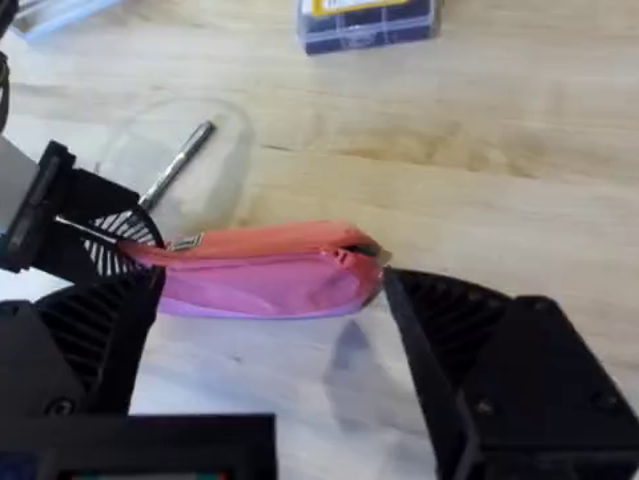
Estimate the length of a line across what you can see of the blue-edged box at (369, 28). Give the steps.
Real size ≈ 13.5 cm
Endpoints: (297, 28), (438, 28)
Apparent size = 438 - 297 = 141 px
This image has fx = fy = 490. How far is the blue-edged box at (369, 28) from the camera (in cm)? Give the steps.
Depth = focal length · real size / apparent size = 490 · 13.5 / 141 = 46.9 cm
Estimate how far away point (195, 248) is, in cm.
40.8
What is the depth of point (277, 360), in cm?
43.9
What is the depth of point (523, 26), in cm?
44.5
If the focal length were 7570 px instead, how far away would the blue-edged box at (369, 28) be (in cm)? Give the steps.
Depth = focal length · real size / apparent size = 7570 · 13.5 / 141 = 724.8 cm
